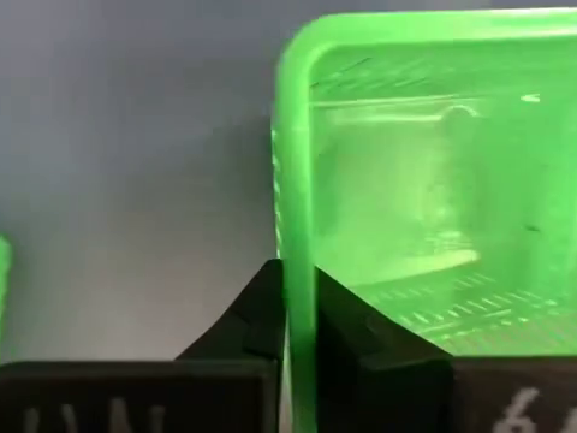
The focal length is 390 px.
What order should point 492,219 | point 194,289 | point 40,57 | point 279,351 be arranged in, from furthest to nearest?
point 492,219, point 194,289, point 40,57, point 279,351

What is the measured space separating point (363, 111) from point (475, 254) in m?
0.074

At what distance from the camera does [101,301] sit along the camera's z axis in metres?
0.127

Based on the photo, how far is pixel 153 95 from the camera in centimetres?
11.7

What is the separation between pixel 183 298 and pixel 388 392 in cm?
10.1

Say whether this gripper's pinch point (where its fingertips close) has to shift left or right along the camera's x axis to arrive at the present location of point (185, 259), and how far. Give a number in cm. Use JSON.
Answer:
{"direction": "left", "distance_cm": 3.7}

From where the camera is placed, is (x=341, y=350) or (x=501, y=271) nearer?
(x=341, y=350)

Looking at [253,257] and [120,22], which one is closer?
[120,22]

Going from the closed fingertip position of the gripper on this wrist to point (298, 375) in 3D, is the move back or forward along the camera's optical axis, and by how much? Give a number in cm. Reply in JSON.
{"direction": "back", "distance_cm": 3.1}

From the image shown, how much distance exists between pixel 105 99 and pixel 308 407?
0.101 metres

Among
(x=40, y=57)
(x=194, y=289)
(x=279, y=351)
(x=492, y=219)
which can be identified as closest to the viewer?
(x=279, y=351)

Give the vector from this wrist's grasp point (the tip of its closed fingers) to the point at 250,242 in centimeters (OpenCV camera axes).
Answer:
(-1.5, -0.8, 2.6)

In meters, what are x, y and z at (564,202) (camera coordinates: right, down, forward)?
(0.109, -0.006, 0.162)

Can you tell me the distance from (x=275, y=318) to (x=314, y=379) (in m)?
0.016

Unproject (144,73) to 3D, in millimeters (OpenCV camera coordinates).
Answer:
(-44, -43, 114)

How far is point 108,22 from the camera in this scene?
4.28 inches

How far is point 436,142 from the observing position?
14.3 cm

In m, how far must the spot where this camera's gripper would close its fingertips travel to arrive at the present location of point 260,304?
0.034

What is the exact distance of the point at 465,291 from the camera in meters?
0.161

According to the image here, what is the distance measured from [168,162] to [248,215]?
1.25 inches

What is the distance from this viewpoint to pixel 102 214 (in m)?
0.121

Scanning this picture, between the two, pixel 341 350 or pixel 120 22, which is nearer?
pixel 341 350

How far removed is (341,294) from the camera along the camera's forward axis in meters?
0.082

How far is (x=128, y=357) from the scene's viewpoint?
0.442 ft

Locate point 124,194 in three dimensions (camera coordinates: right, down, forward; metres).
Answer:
(-0.053, -0.007, 0.121)

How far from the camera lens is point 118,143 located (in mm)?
117

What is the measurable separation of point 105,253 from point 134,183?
2.5 cm
